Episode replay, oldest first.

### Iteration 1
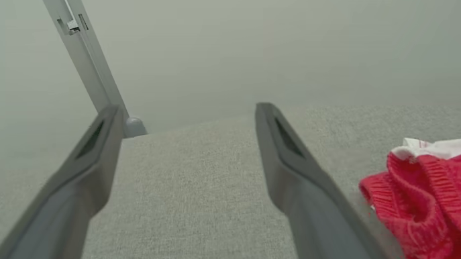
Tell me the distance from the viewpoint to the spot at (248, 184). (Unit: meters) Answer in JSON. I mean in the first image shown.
{"result_m": 0.336}

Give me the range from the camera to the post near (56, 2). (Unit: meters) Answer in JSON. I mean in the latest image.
{"result_m": 0.610}


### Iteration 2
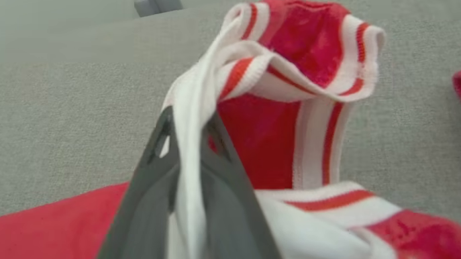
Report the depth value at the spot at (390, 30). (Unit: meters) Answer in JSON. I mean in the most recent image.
{"result_m": 0.292}

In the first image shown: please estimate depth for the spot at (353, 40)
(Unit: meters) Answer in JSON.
{"result_m": 0.677}

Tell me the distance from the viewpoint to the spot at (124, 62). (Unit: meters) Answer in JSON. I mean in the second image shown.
{"result_m": 0.349}

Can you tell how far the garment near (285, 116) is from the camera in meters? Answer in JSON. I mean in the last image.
{"result_m": 0.128}

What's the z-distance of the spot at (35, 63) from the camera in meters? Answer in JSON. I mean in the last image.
{"result_m": 0.395}

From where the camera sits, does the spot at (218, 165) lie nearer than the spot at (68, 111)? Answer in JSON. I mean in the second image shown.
{"result": true}

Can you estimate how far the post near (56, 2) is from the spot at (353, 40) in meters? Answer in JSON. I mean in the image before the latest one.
{"result_m": 0.605}

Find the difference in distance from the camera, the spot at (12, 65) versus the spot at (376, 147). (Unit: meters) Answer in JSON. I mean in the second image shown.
{"result_m": 0.175}

